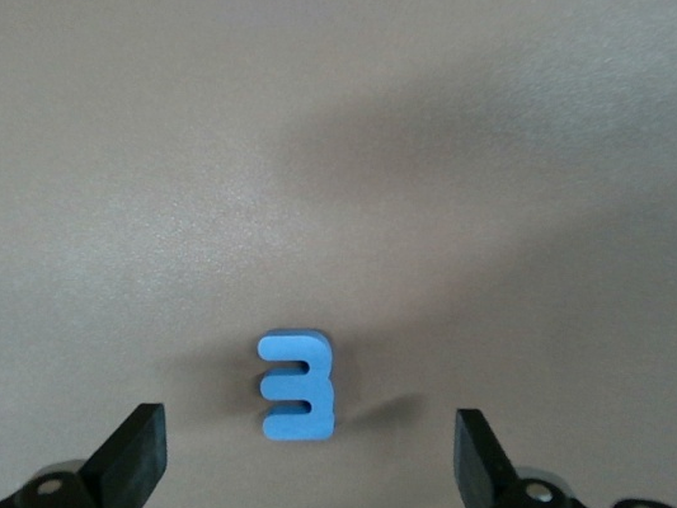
point (40, 244) compared to point (121, 457), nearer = Point (121, 457).
line length point (551, 429) to point (121, 457) = 13.9cm.
point (10, 332) depth from viewpoint = 17.8cm.
camera depth of point (551, 429) = 17.3cm.
point (501, 274) depth value = 16.6cm.
point (361, 178) observed depth = 16.5cm.
